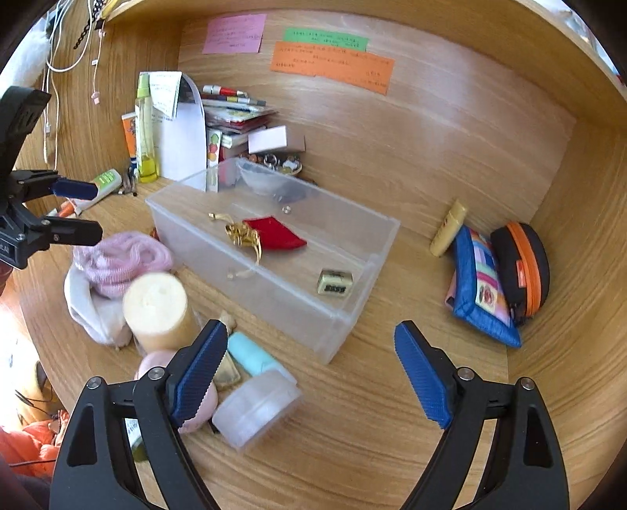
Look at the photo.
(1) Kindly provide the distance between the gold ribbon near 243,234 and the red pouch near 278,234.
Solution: Approximately 0.06 m
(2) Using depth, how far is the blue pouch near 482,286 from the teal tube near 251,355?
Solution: Approximately 0.27 m
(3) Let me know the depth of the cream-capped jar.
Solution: Approximately 0.14 m
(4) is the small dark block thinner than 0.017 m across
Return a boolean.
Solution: False
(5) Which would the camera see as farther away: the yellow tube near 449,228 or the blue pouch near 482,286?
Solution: The yellow tube
